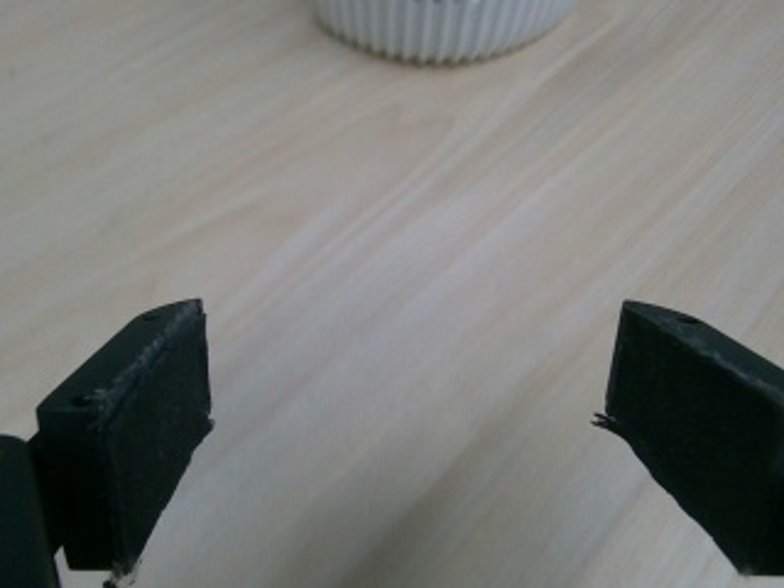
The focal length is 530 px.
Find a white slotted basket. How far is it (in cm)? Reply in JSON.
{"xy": [429, 30], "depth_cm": 22.0}
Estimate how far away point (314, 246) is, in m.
0.18
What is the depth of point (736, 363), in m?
0.07
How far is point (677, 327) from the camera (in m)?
0.08
